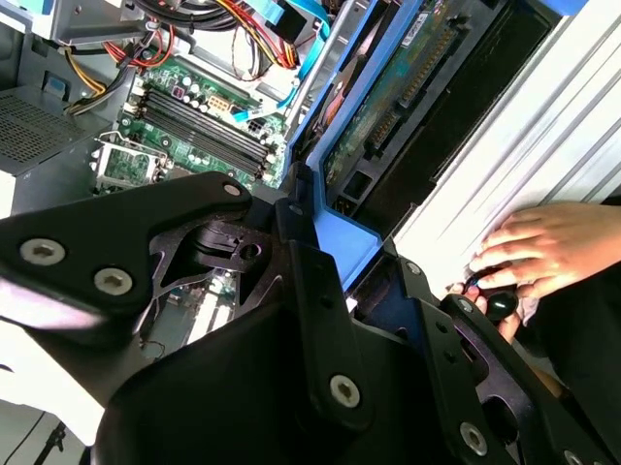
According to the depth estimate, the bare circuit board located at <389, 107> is 0.124 metres from the camera.
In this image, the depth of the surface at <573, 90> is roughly 0.384 metres.
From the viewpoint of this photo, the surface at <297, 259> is 0.092 metres away.
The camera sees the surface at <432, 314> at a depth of 0.101 metres.
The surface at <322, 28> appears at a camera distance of 0.283 metres.
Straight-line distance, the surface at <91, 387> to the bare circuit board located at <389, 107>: 0.109 metres.
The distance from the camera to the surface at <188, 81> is 0.366 metres.
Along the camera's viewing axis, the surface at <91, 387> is 0.061 metres out.
